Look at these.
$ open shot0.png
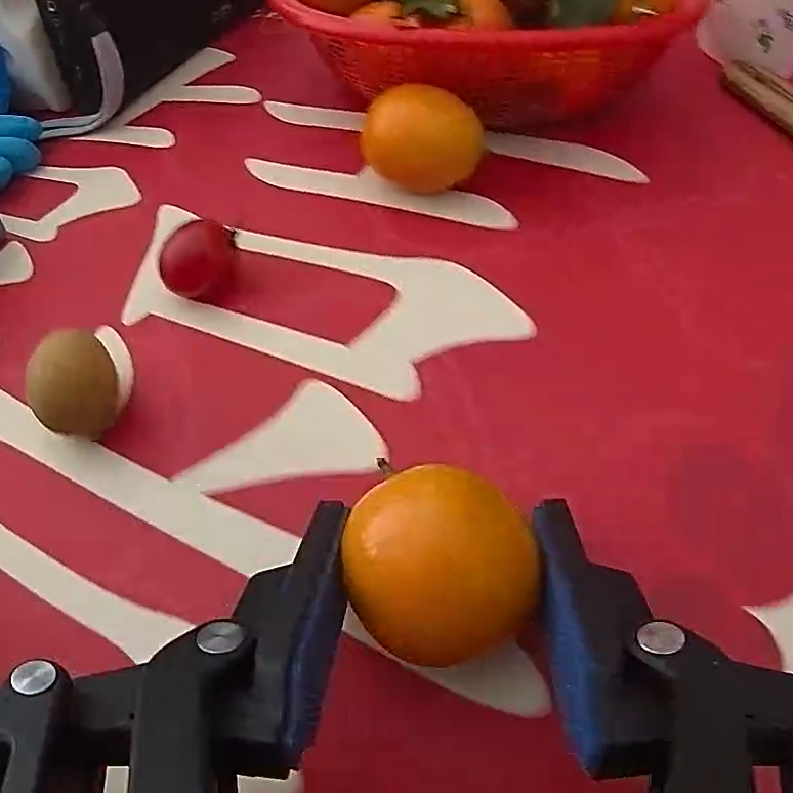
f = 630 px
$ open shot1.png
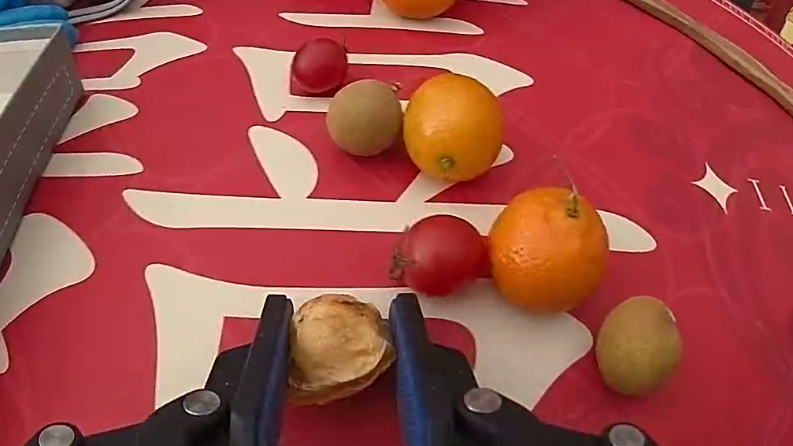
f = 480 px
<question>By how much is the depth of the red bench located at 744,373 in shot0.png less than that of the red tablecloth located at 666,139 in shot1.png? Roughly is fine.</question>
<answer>0.03 m</answer>
